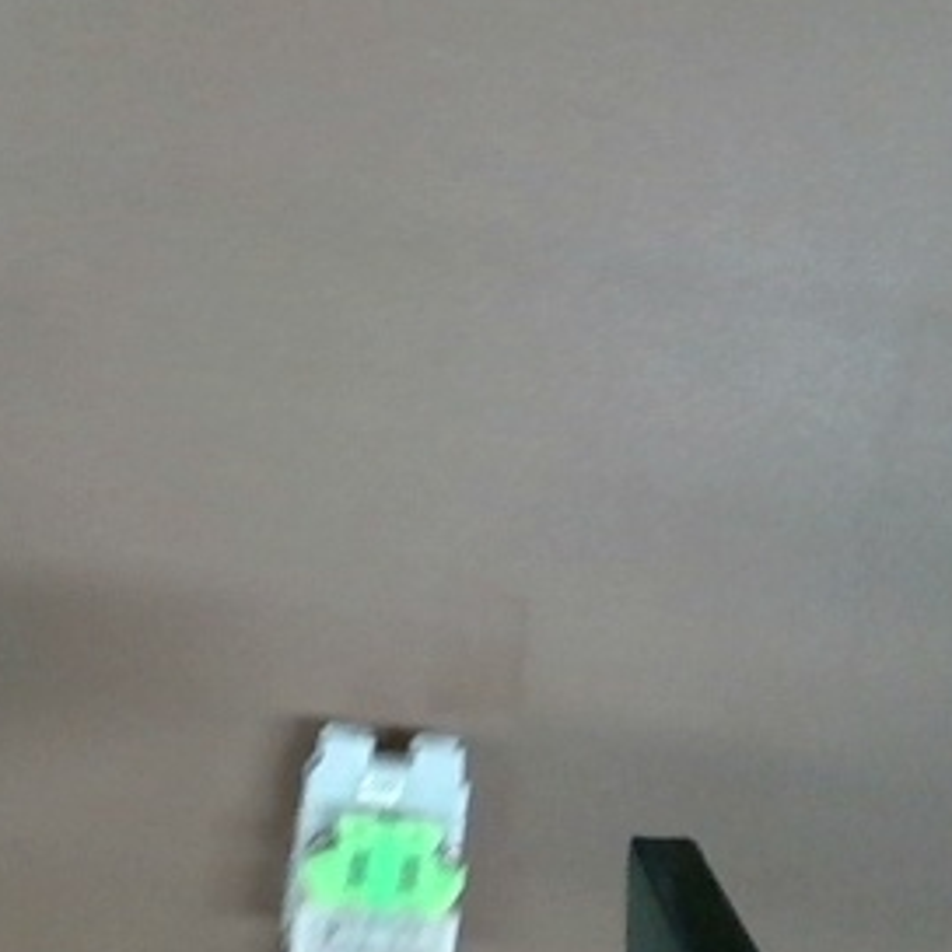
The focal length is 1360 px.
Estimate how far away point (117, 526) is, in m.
0.320
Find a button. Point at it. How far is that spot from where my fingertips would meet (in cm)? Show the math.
Where the fingertips would meet: pixel (237, 874), depth ≈ 16.4 cm
Button: pixel (376, 908), depth ≈ 30.7 cm
Ahead = object depth − fingertip depth = 30.7 − 16.4 = 14.3 cm
Right of the fingertips ≈ 2.3 cm
Down from the fingertips ≈ 6.2 cm
Total distance = √(ahead² + right² + down²) = √(14.3² + 2.3² + 6.2²) = 15.8 cm
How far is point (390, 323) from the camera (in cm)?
32.5
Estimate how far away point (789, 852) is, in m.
0.341
